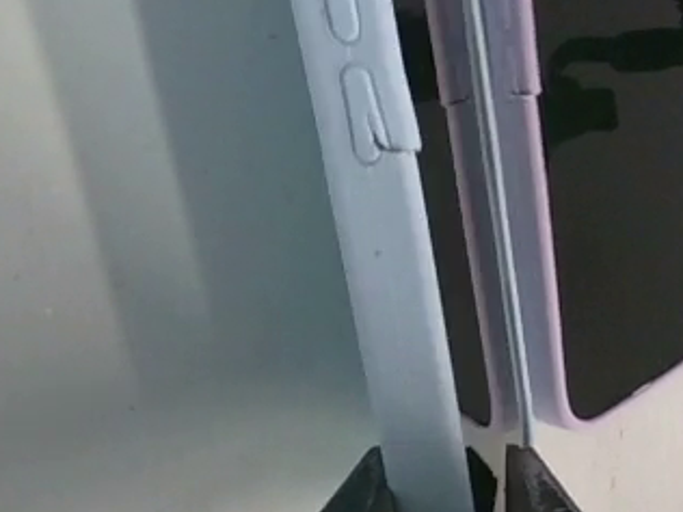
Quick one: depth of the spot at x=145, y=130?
Approximately 13.5 centimetres.
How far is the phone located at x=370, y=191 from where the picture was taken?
Approximately 11.3 centimetres.
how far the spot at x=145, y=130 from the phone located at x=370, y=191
Approximately 4.1 centimetres.
